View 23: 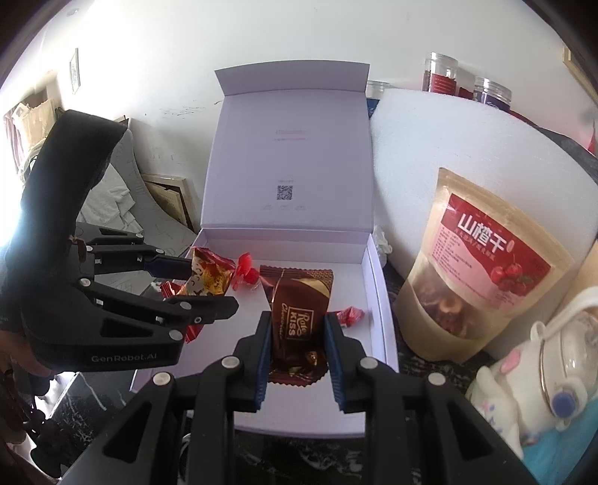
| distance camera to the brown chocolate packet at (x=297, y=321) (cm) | 12 |
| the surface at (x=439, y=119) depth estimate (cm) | 18 |
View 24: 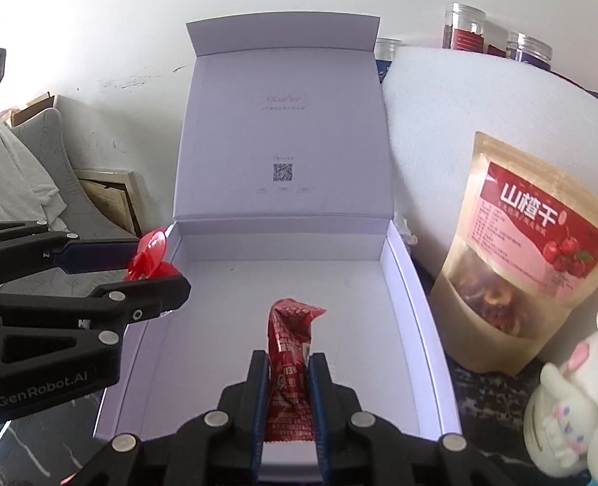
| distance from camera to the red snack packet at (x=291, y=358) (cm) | 11 |
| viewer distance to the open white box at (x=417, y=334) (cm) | 22 |
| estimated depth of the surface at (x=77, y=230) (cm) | 70 |
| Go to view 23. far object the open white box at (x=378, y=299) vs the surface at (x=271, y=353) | open white box at (x=378, y=299) |
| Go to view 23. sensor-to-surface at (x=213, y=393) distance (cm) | 6 |
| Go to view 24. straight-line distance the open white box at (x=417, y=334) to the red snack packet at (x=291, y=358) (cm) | 15 |
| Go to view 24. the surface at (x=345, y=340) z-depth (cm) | 25 |
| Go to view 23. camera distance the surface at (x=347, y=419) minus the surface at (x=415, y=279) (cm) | -4 |
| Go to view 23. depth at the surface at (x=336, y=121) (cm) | 28 |
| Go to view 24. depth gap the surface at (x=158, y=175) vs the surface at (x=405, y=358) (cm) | 50 |
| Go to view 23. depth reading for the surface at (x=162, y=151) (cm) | 72 |
